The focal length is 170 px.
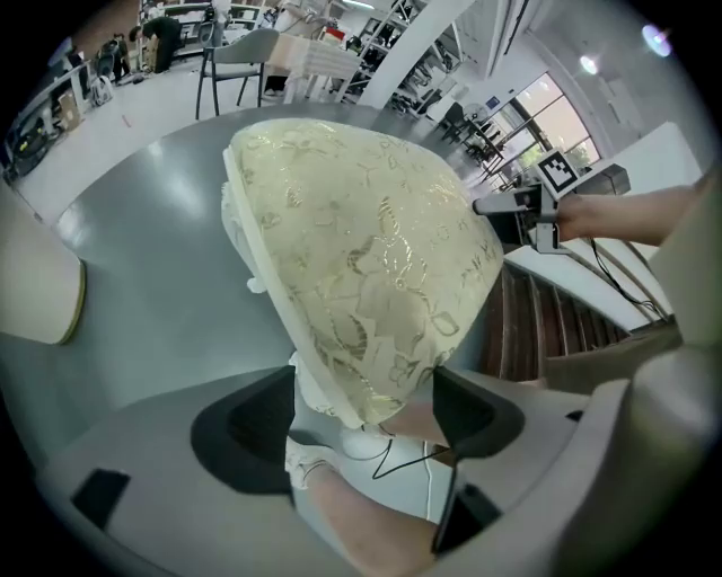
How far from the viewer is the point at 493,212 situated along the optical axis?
0.221m

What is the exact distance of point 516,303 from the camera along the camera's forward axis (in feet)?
3.289

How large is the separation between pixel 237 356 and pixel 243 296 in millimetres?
156

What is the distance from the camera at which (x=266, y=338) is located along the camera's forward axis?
1.306ft

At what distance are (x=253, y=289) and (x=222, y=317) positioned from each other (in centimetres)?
11.0

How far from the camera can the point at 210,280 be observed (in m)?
0.367

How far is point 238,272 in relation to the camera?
411mm

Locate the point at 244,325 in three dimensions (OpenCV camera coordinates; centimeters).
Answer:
(-30.7, 9.8, 38.2)

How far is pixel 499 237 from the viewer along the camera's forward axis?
0.272 meters

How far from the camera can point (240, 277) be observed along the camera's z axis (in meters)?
0.410

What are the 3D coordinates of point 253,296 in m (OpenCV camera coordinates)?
(-0.297, 0.026, 0.412)

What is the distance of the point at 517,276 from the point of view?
3.644 ft

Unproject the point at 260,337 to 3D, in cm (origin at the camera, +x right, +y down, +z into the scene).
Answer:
(-26.6, 13.0, 39.1)

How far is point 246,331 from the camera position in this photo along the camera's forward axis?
0.380 metres
